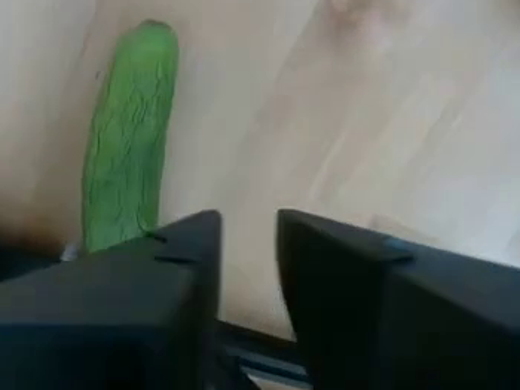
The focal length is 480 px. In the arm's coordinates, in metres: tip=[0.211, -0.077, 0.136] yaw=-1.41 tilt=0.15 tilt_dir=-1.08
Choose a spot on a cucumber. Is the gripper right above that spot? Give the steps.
Cucumber: at (134, 106)
Spot straight below the gripper: (186, 108)
Gap right in the image ≈ -0.026 m
Gap up in the image ≈ 0.008 m
Image right, in the arm's axes = (cos(yaw), sin(yaw)) = (cos(-1.41), sin(-1.41)) = (0.160, -0.987)
Image up, in the arm's axes = (-sin(yaw), cos(yaw)) = (0.987, 0.160)
Move = gap right × image right + gap up × image up = -0.026 × (0.160, -0.987) + 0.008 × (0.987, 0.160) = (0.004, 0.027) m
Goal = tip + move = (0.211, -0.077) + (0.004, 0.027) = (0.215, -0.050) m
Length of the move = √(0.004² + 0.027²) = 0.027 m
Lined up (within 0.02 m)? 0.027 ≥ 0.02, so no
